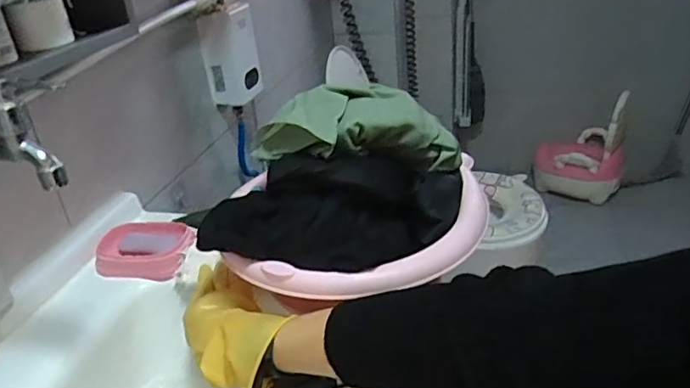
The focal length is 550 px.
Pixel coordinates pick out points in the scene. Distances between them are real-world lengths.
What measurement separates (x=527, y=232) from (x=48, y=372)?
1.116 meters

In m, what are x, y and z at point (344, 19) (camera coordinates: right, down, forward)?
(-0.003, -0.597, 1.869)

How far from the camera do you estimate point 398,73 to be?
83.98 inches

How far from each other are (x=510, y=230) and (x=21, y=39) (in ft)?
3.753

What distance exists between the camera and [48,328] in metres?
0.641

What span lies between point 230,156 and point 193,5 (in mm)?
350

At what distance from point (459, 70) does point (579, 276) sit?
6.592 ft

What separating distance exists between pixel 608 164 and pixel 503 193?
2.491 feet

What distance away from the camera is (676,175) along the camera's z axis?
2.233 meters

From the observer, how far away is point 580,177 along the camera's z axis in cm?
218.0

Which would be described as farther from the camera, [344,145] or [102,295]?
[102,295]

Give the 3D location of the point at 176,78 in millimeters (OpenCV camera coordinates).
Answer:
(-314, -216, 1014)

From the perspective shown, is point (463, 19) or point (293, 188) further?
point (463, 19)

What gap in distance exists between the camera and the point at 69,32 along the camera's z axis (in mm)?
614

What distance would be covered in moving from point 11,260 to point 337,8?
1.437 meters

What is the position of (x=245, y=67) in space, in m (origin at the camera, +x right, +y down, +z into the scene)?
(-0.208, -0.266, 1.141)

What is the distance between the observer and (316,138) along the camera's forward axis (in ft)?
1.769

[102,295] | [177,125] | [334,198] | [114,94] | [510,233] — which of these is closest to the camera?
[334,198]

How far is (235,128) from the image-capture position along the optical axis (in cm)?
122.1

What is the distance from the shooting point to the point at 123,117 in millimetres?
919

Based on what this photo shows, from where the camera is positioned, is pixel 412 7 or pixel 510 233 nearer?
pixel 510 233

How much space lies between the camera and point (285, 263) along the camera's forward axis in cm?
52.8

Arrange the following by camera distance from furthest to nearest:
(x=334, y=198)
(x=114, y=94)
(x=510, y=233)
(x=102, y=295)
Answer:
(x=510, y=233) > (x=114, y=94) > (x=102, y=295) > (x=334, y=198)
